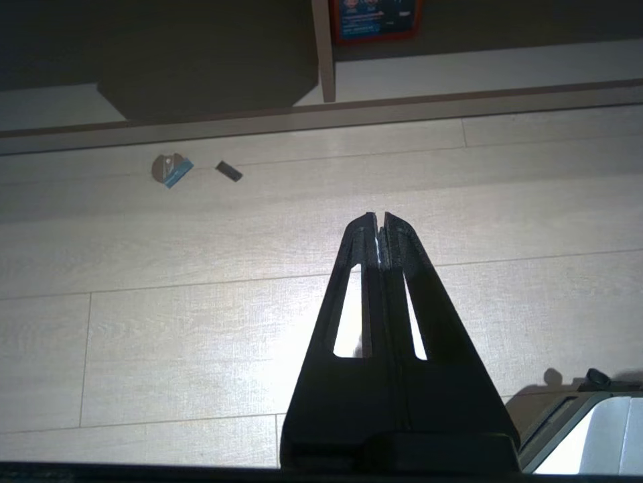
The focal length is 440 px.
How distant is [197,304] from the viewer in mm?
679

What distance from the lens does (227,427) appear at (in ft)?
2.052

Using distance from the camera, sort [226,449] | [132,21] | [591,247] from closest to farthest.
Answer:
[226,449], [591,247], [132,21]

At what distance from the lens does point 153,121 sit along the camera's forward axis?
697 mm

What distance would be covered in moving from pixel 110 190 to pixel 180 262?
0.595 ft

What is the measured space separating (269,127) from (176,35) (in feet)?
0.692

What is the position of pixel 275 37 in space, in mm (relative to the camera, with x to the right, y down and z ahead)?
(-74, -330, 710)

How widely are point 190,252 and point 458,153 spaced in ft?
1.529

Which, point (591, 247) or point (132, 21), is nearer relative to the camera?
point (591, 247)

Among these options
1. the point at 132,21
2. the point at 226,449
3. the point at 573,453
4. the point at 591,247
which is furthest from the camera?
the point at 132,21

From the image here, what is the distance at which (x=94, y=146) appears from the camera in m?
0.761

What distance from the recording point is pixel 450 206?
2.277ft

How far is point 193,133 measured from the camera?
73.9 centimetres

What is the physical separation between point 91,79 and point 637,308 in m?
0.925

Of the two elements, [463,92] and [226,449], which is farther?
[463,92]

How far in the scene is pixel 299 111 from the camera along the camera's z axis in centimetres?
69.2

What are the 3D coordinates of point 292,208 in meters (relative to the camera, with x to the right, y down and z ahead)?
(-0.047, -0.053, 0.712)

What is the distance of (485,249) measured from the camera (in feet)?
2.199

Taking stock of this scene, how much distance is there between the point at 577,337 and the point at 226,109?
0.637m

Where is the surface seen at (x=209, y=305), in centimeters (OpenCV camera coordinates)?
(-17.1, 9.9, 67.7)

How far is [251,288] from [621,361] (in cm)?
55.9

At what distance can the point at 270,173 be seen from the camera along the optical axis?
732 mm

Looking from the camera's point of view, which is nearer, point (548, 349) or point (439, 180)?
point (548, 349)
